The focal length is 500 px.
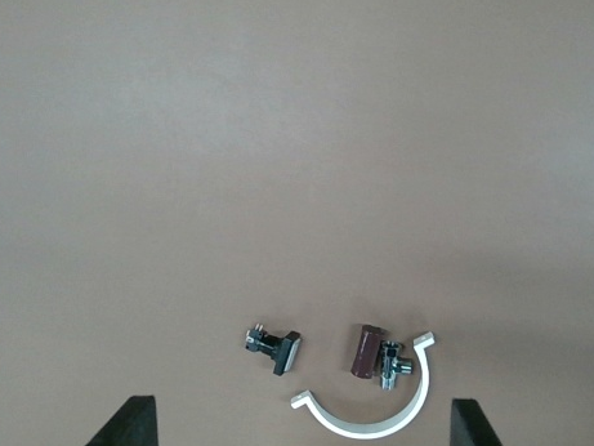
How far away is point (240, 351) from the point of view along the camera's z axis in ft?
2.133

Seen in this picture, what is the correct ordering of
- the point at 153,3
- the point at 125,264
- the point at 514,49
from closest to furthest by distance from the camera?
the point at 514,49 < the point at 153,3 < the point at 125,264

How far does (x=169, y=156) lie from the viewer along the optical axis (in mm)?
636

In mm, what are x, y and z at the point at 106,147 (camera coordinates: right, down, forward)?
(-237, -94, 646)

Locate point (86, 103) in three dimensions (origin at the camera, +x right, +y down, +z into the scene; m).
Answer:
(-0.259, -0.148, 0.643)

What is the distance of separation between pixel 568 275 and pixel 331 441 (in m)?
0.369

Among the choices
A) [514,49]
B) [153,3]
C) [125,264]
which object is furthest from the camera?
[125,264]

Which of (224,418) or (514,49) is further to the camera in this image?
(224,418)

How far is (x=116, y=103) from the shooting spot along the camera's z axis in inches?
25.12

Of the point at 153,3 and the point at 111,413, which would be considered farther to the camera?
the point at 111,413

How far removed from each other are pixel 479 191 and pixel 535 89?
0.439 ft

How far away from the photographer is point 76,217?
660mm

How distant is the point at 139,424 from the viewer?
0.139 metres

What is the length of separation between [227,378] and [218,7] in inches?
18.23

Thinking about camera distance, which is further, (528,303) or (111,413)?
(111,413)

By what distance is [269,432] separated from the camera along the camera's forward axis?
0.656 meters

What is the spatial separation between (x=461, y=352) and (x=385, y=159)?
0.856 ft

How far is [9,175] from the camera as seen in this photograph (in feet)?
2.186

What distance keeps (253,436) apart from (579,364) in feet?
1.412

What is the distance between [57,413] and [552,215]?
0.697m

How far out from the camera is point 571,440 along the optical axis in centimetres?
60.4

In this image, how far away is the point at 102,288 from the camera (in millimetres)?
666

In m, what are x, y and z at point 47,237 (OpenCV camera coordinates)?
(-0.322, 0.020, 0.669)
